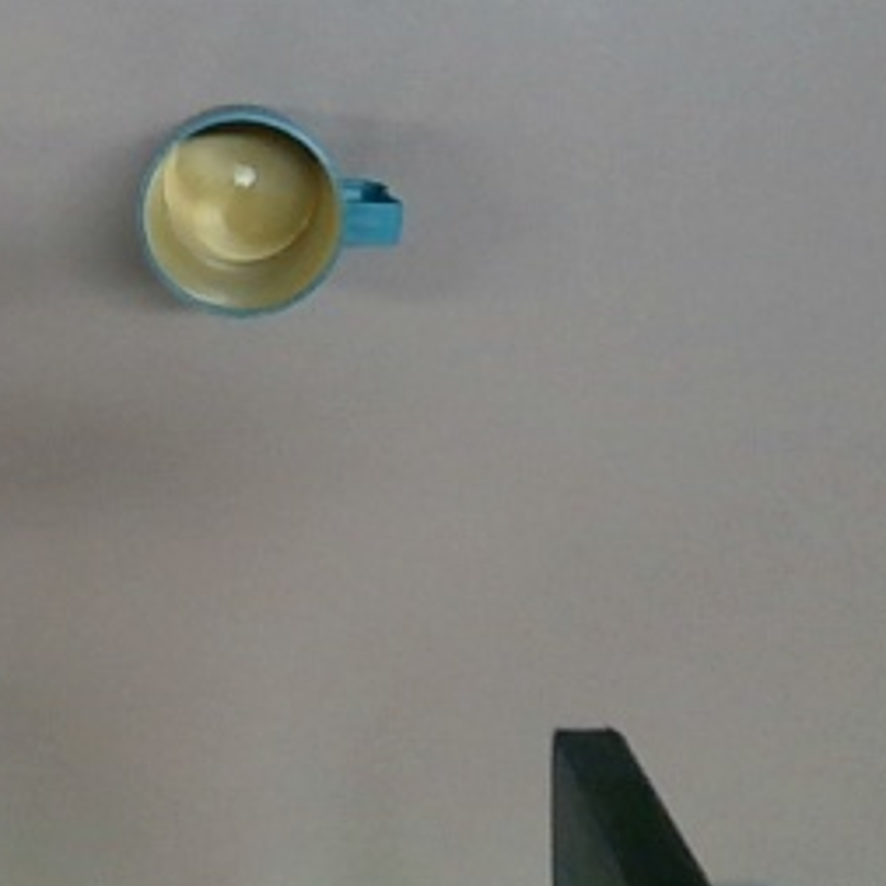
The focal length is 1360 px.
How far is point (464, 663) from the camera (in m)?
0.667
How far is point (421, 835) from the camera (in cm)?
68.3
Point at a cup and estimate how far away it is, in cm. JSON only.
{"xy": [253, 215], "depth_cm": 61.2}
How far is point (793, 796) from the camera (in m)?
0.676
